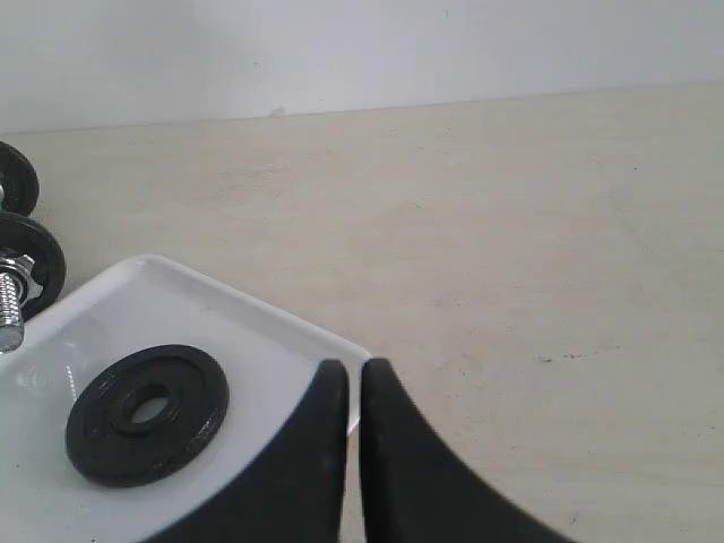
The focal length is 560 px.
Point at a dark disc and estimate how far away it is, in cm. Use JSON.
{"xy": [24, 236], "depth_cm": 40.3}
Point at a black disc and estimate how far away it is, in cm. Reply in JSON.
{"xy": [117, 449], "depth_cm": 30.7}
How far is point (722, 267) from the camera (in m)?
0.378
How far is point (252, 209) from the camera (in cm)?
52.4
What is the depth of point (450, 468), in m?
0.076
